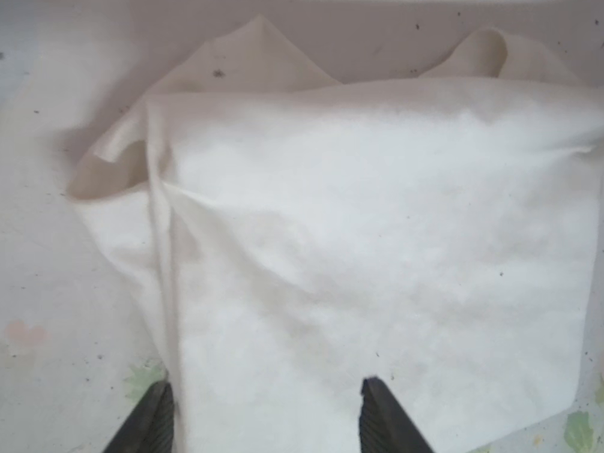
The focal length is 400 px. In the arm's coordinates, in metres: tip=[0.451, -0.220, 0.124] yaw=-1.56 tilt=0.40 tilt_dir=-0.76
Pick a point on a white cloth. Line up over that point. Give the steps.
White cloth: at (337, 233)
Where the gripper would land: (212, 274)
Gap right in the picture ≈ 0.057 m
Gap up in the picture ≈ 0.010 m
Picture right, in the arm's axes = (cos(yaw), sin(yaw)) = (cos(-1.56), sin(-1.56)) = (0.011, -1.000)
Picture up, in the arm's axes = (-sin(yaw), cos(yaw)) = (1.000, 0.011)
Move = gap right · picture right + gap up · picture up = 0.057 · (0.011, -1.000) + 0.010 · (1.000, 0.011) = (0.011, -0.057) m
Goal = tip + move = (0.451, -0.220) + (0.011, -0.057) = (0.462, -0.277) m
Distance to move = √(0.011² + (-0.057)²) = 0.058 m
Already lined up (within 0.02 m)? 0.058 ≥ 0.02, so no
